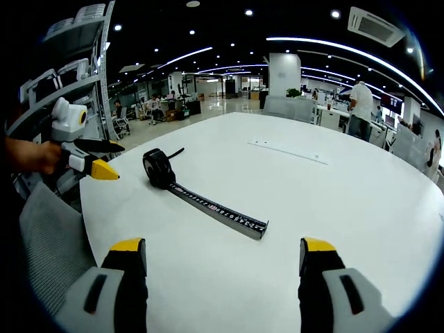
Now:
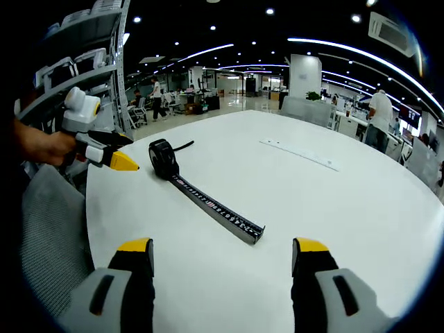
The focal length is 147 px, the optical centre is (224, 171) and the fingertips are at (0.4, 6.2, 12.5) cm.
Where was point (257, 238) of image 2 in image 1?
[262, 233]
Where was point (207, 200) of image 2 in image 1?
[209, 204]
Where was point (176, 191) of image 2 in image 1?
[175, 198]
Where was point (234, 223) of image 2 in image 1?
[239, 222]
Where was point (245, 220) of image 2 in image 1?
[249, 218]
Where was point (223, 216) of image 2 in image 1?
[227, 217]
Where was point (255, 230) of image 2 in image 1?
[260, 225]
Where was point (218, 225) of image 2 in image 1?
[222, 225]
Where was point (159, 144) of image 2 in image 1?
[154, 154]
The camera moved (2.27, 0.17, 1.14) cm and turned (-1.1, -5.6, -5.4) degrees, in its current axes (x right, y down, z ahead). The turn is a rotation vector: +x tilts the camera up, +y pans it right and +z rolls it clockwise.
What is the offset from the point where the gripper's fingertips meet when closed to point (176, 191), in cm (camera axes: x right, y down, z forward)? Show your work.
Same point in image 1: (175, 198)
Lens distortion: small
With the camera's turn undone = (175, 198) rotated by (1.1, 5.6, 5.4) degrees = (189, 190)
Shift in x = 189 − 176 = 13 px
Pixels from centre = 189 − 224 = -35 px
Depth = (focal length × move right − pixels from centre × move ahead) ÷ shift = (147 × 2.27 − (-35) × 1.14) ÷ 13 = (333.69 − (-39.9)) ÷ 13 = 373.59 ÷ 13 = 28.7 cm
Right of the camera ≈ -9.8 cm
Down from the camera ≈ 4.0 cm
From the fingertips = (right, down, depth) − fingertips = (-9.8, 4.0, 28.7) − (0.4, 6.2, 12.5) = (-10.2, -2.2, 16.2) cm
Between the fingers? no
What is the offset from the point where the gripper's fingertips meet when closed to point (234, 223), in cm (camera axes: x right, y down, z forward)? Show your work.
Same point in image 1: (239, 222)
Lens distortion: small
With the camera's turn undone = (239, 222) rotated by (1.1, 5.6, 5.4) degrees = (249, 221)
Shift in x = 249 − 234 = 15 px
Pixels from centre = 249 − 224 = 25 px
Depth = (focal length × move right − pixels from centre × move ahead) ÷ shift = (147 × 2.27 − 25 × 1.14) ÷ 15 = (333.69 − 28.5) ÷ 15 = 305.19 ÷ 15 = 20.3 cm
Right of the camera ≈ 1.5 cm
Down from the camera ≈ 7.6 cm
From the fingertips = (right, down, depth) − fingertips = (1.5, 7.6, 20.3) − (0.4, 6.2, 12.5) = (1.1, 1.4, 7.8) cm
Between the fingers? no
